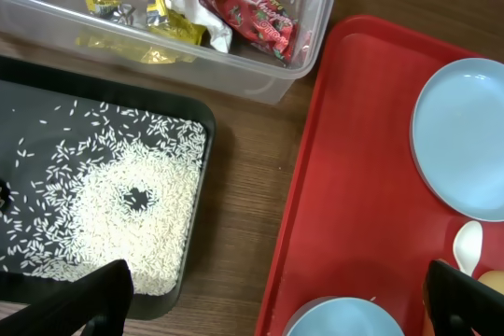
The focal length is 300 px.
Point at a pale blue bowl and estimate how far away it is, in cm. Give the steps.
Position in the image: (332, 316)
Opposite edges: (293, 316), (390, 316)
Span in pixels = 390 - 293 = 97 px
Physical span: about 8.6 cm
Depth = focal length * physical span / span in pixels = 300 * 8.6 / 97 = 26.6 cm
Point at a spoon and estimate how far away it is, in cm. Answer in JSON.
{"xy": [469, 236], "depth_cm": 32.4}
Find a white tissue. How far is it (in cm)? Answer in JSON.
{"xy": [222, 31], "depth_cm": 29.3}
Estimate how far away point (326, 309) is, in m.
0.294
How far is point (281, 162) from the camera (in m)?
0.313
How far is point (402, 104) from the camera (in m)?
0.344
